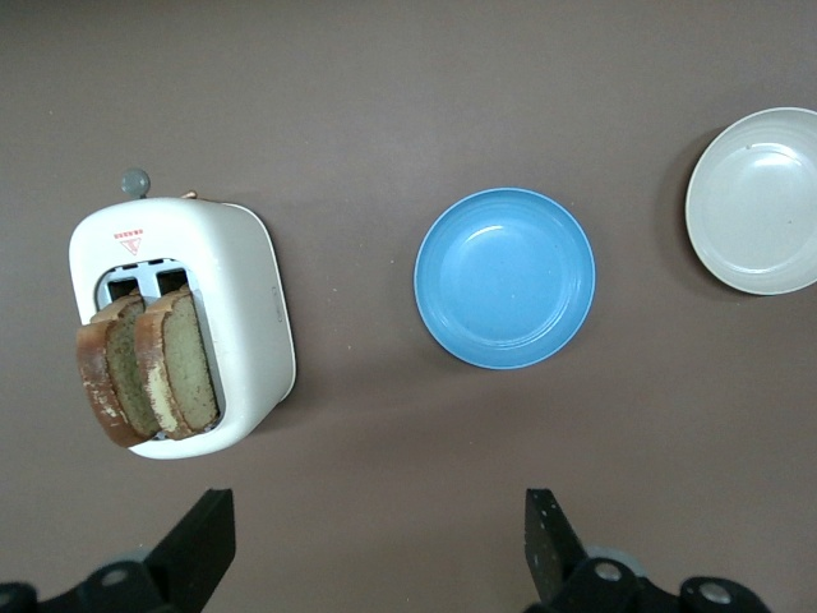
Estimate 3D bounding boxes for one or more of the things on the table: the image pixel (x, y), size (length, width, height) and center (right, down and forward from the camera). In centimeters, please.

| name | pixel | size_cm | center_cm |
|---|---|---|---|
| blue plate | [504, 277] | [19.5, 19.4, 1.9] | [10.6, -2.9, 55.6] |

